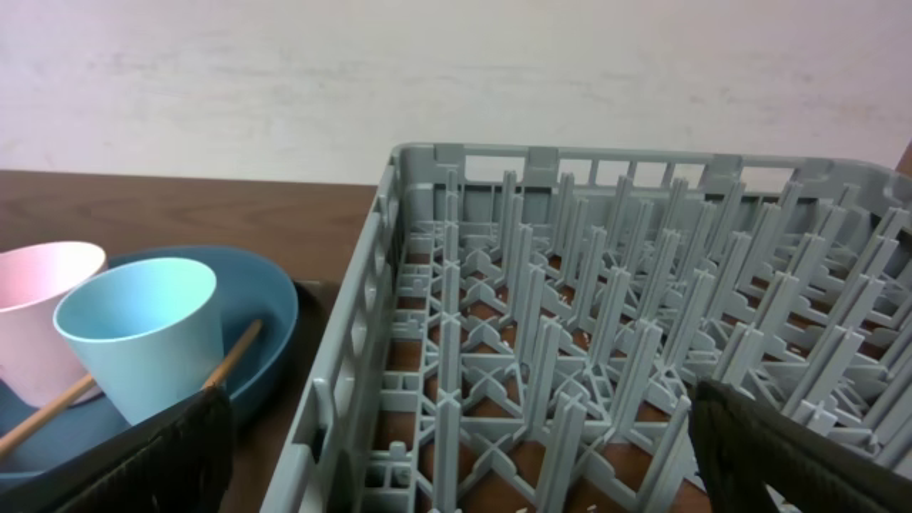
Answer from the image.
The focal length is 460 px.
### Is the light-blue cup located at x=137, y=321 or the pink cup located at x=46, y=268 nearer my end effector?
light-blue cup

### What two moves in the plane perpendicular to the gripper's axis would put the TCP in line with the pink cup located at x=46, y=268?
left 0.261 m and down 0.059 m

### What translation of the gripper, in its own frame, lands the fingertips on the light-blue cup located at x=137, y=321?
left 0.194 m, down 0.083 m and forward 0.166 m

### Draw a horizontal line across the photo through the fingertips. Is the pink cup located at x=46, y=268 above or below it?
above

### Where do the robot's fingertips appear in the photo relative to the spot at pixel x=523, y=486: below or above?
above

